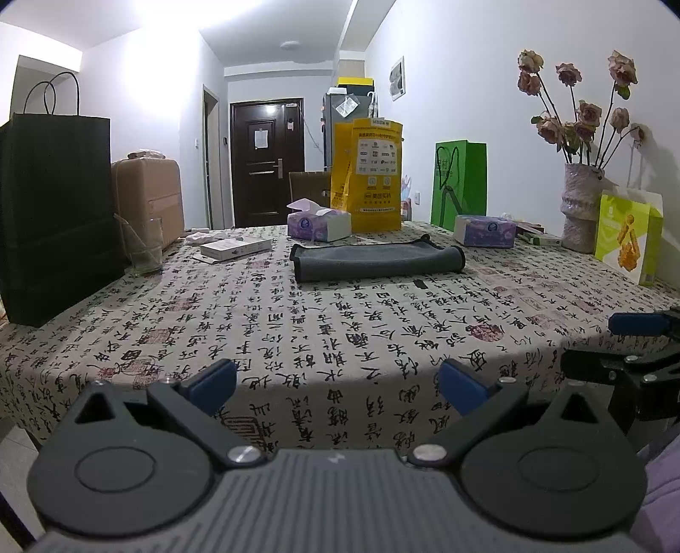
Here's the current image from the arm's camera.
Could you work out the distance between the table at (340, 332) and the point at (519, 176)?
Options: 239.3 cm | 114.8 cm | 26.4 cm | 55.1 cm
=> 114.8 cm
From the camera's point of view, is the point at (607, 273) or the yellow bag at (368, 175) farther away?
Options: the point at (607, 273) | the yellow bag at (368, 175)
=> the yellow bag at (368, 175)
Let me know the depth of the green bag at (459, 183).
Options: 55.9 cm | 83.7 cm
=> 83.7 cm
is the grey towel at (376, 262) closer than 36 cm to the camera
Options: No | Yes
=> No
Which one is closer to the lens, the table at (340, 332) or the point at (421, 484), in this image?
Options: the point at (421, 484) | the table at (340, 332)
=> the point at (421, 484)
Next: depth of the point at (332, 26) minus depth of the point at (357, 129).
Options: 206.7 cm | 125.3 cm
=> 206.7 cm
In terms of depth, which comes first from the camera: the point at (423, 260) or the point at (519, 176)?
Options: the point at (519, 176) | the point at (423, 260)
=> the point at (423, 260)
